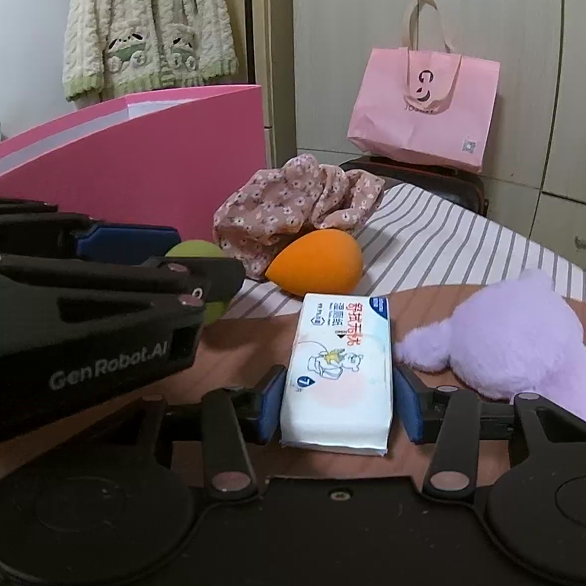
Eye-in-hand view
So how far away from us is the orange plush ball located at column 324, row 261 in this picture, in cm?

It's 20.0 centimeters away.

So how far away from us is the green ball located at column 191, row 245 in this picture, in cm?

It's 16.2 centimeters away.

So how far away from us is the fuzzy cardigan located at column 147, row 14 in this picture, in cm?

It's 72.8 centimeters away.

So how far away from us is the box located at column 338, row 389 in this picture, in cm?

It's 13.5 centimeters away.

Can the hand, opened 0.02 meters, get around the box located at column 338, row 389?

No

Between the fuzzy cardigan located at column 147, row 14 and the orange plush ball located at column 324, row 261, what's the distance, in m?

Estimated: 1.076 meters.

